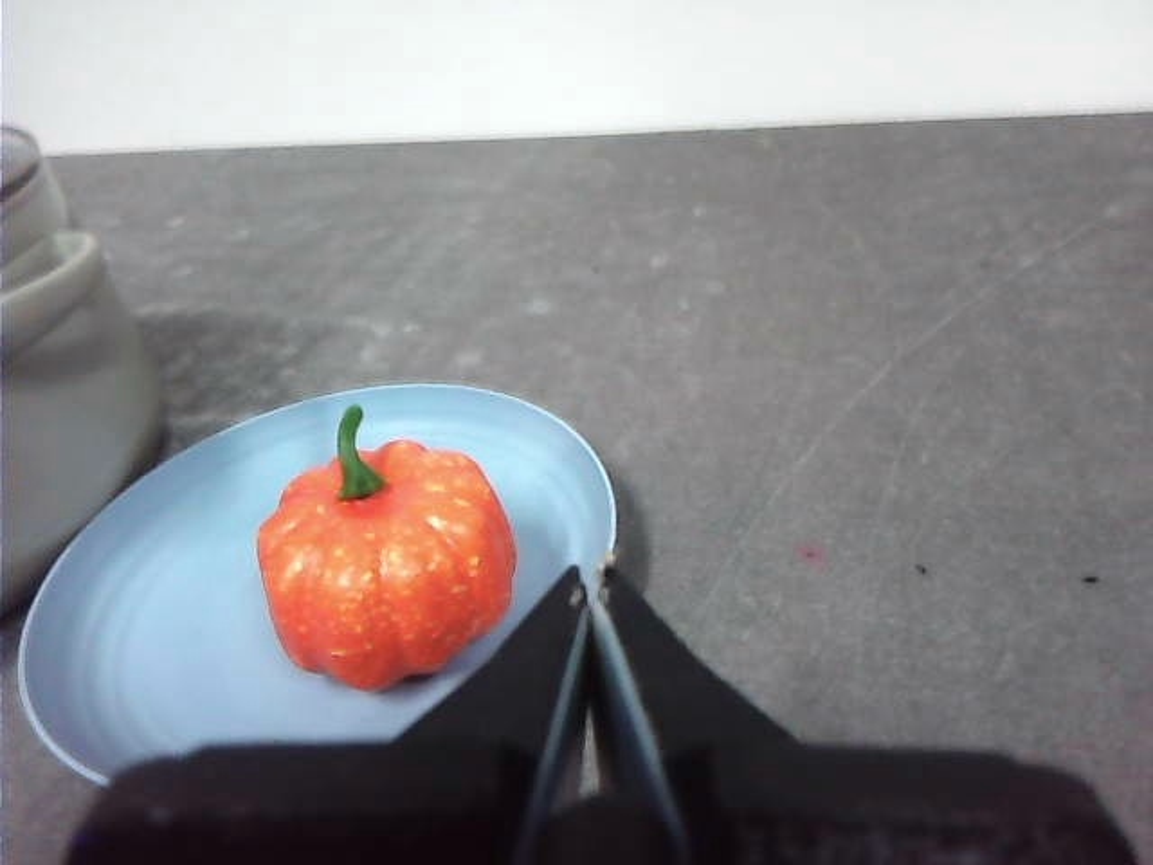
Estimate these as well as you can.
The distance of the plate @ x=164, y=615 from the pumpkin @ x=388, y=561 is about 4.7 inches.
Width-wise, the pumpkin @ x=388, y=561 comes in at 2.9 inches.
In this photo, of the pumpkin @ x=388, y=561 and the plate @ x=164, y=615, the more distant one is the plate.
